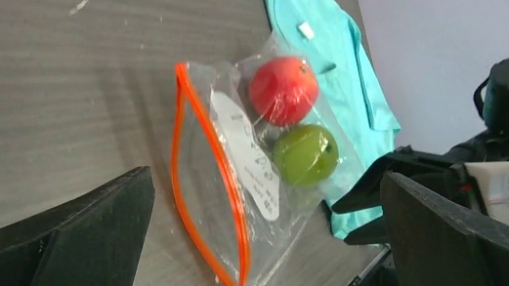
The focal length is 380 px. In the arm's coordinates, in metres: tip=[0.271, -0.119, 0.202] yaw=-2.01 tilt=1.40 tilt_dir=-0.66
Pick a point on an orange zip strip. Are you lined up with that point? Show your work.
Orange zip strip: pixel (186, 90)
Going straight down, the gripper lands at: (47, 222)
Gap right in the picture ≈ 0.053 m
Gap up in the picture ≈ 0.104 m
Picture right, in the arm's axes = (cos(yaw), sin(yaw)) = (cos(-2.01), sin(-2.01)) = (-0.425, -0.905)
Picture up, in the arm's axes = (-sin(yaw), cos(yaw)) = (0.905, -0.425)
Move = gap right × picture right + gap up × picture up = 0.053 × (-0.425, -0.905) + 0.104 × (0.905, -0.425) = (0.072, -0.092) m
New position = tip + move = (0.271, -0.119) + (0.072, -0.092) = (0.343, -0.211) m
Distance to move = √(0.072² + (-0.092)²) = 0.117 m
Lined up (within 0.02 m)? 0.117 ≥ 0.02, so no
